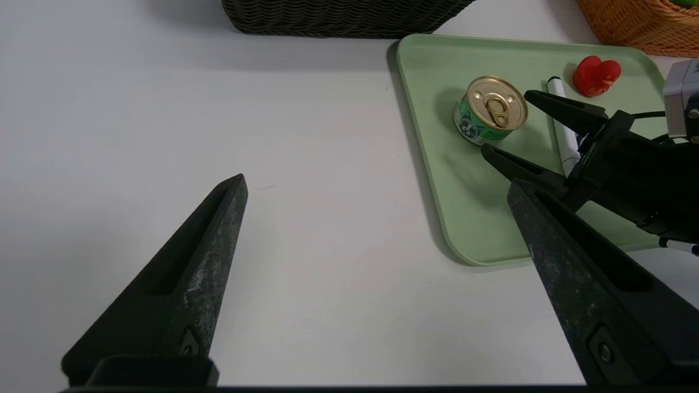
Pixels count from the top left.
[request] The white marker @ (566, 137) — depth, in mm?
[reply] 382
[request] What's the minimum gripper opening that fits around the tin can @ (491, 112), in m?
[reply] 0.074
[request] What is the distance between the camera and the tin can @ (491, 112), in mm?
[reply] 340
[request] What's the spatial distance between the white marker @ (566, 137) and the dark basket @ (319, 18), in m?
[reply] 0.292
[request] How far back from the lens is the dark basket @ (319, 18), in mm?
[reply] 351
